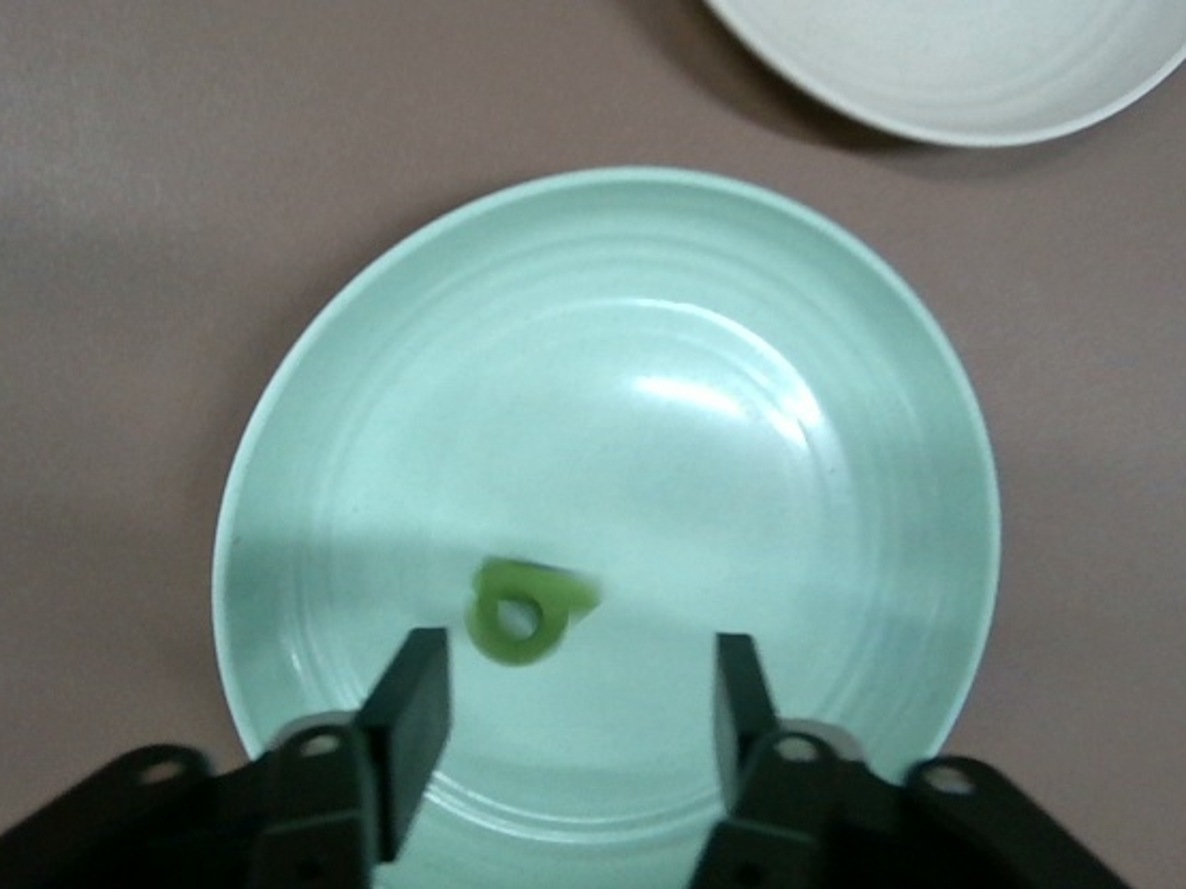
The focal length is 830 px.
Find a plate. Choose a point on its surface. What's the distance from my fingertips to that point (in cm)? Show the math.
Where the fingertips would meet: pixel (580, 698), depth ≈ 16.4 cm
Plate: pixel (652, 385), depth ≈ 21.8 cm
Ahead = object depth - fingertip depth = 21.8 - 16.4 = 5.4 cm
Right of the fingertips ≈ 1.6 cm
Down from the fingertips ≈ -6.2 cm
Straight-line distance = √(ahead² + right² + down²) = √(5.4² + 1.6² + (-6.2)²) = 8.4 cm
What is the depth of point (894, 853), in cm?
10.4
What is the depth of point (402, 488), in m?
0.204
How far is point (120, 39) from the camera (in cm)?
18.7
